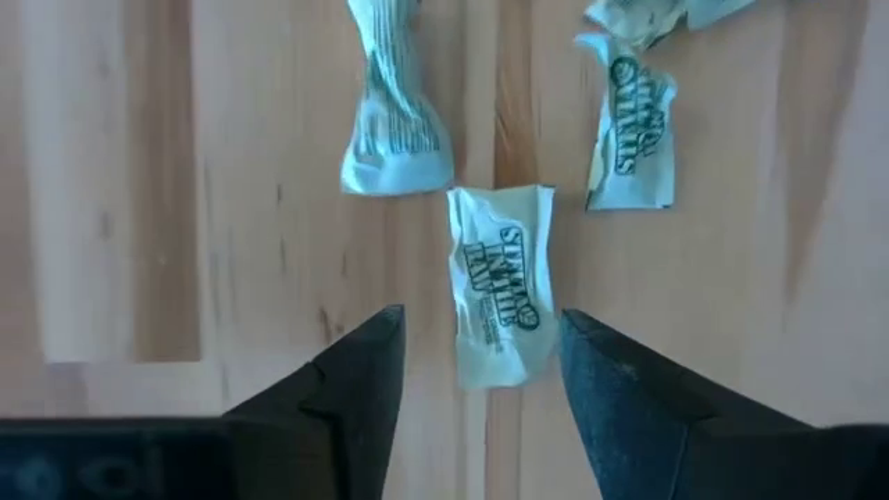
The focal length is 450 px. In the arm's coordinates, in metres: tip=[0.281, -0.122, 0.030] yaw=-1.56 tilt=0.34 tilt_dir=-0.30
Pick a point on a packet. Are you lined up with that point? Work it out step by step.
Packet: pixel (507, 325)
Going straight down, the gripper lands at: (472, 315)
Error right in the picture ≈ 0.011 m
Error up in the picture ≈ -0.003 m
Picture right, in the arm's axes = (cos(yaw), sin(yaw)) = (cos(-1.56), sin(-1.56)) = (0.011, -1.000)
Picture up, in the arm's axes = (-sin(yaw), cos(yaw)) = (1.000, 0.011)
Move = error right × picture right + error up × picture up = 0.011 × (0.011, -1.000) + (-0.003) × (1.000, 0.011) = (-0.003, -0.011) m
Goal = tip + move = (0.281, -0.122) + (-0.003, -0.011) = (0.278, -0.133) m
Length of the move = √((-0.003)² + (-0.011)²) = 0.011 m
Lined up (within 0.02 m)? 0.011 < 0.02, so yes
